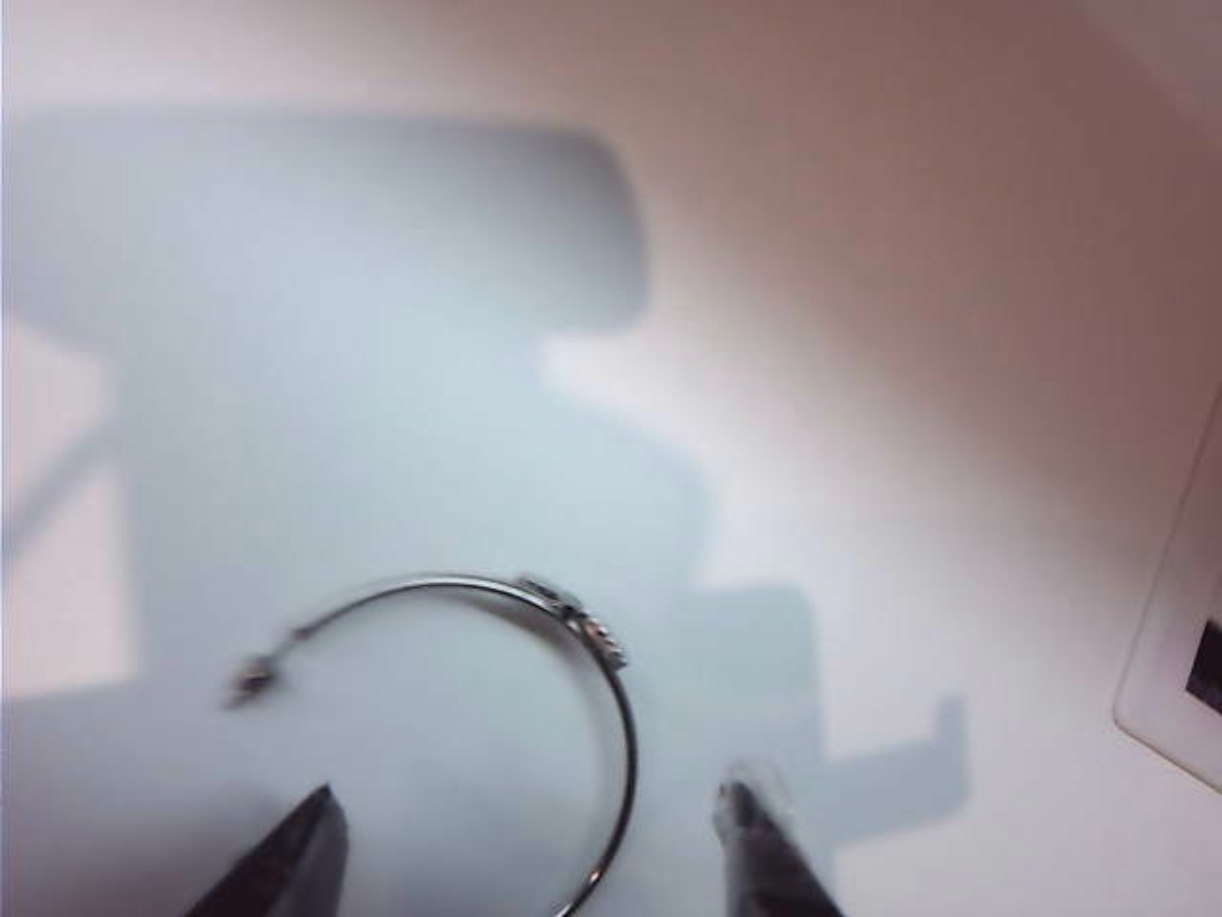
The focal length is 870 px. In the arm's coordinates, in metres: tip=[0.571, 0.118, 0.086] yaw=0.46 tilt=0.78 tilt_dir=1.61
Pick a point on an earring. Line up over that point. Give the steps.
Earring: pixel (598, 639)
Where the gripper would land: (482, 746)
Offset right in the image ≈ 0.016 m
Offset up in the image ≈ 0.015 m
Image right, in the arm's axes = (cos(yaw), sin(yaw)) = (cos(0.46), sin(0.46)) = (0.896, 0.444)
Image up, in the arm's axes = (-sin(yaw), cos(yaw)) = (-0.444, 0.896)
Move = offset right × image right + offset up × image up = 0.016 × (0.896, 0.444) + 0.015 × (-0.444, 0.896) = (0.008, 0.021) m
Goal = tip + move = (0.571, 0.118) + (0.008, 0.021) = (0.579, 0.139) m
Length of the move = √(0.008² + 0.021²) = 0.022 m
Lined up already (within 0.02 m)? 0.022 ≥ 0.02, so no
